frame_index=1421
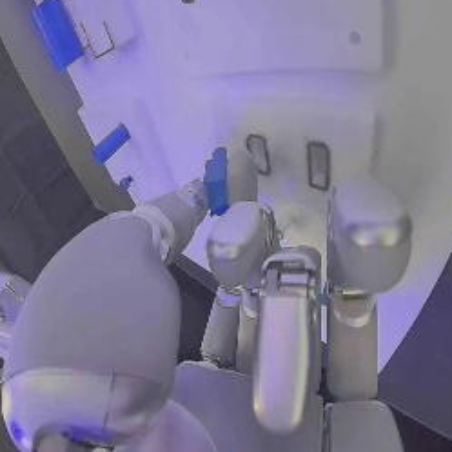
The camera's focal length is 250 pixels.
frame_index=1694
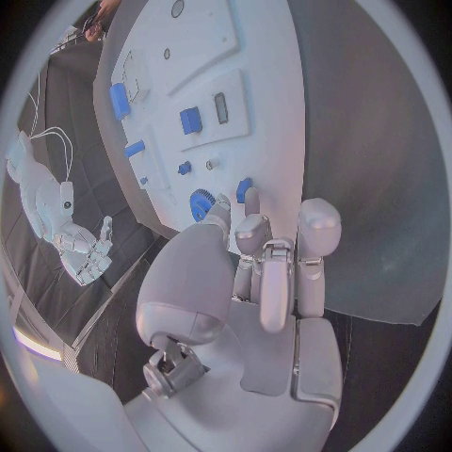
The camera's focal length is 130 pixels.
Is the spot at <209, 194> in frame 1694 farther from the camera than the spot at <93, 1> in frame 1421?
Yes.
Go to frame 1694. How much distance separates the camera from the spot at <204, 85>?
10.2 cm.
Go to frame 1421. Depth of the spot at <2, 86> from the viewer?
63.8 cm.
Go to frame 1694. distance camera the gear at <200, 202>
20.2 cm.
